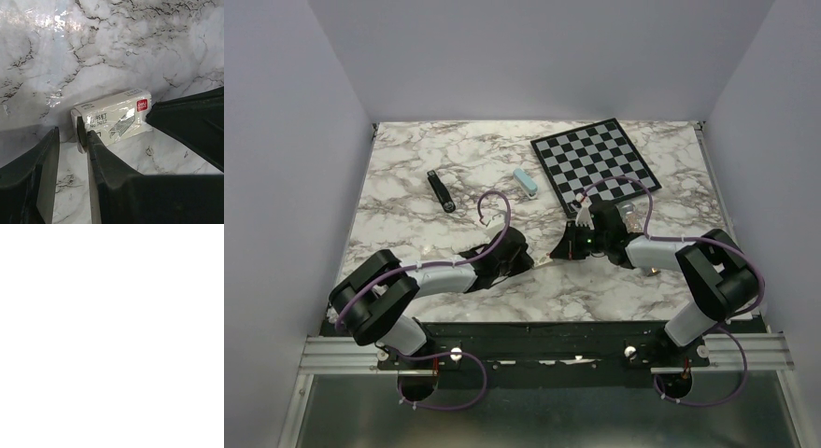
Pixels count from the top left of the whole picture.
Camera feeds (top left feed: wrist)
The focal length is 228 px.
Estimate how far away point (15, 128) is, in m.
0.142
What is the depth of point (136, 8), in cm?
17.1
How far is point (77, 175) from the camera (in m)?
0.180
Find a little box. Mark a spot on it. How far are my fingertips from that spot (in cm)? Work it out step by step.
Where the fingertips would meet: at (72, 135), depth ≈ 14.9 cm
Little box: at (118, 116), depth ≈ 16.4 cm
Ahead = object depth − fingertip depth = 16.4 − 14.9 = 1.5 cm
Right of the fingertips ≈ 3.3 cm
Down from the fingertips ≈ -1.1 cm
Straight-line distance = √(ahead² + right² + down²) = √(1.5² + 3.3² + (-1.1)²) = 3.8 cm
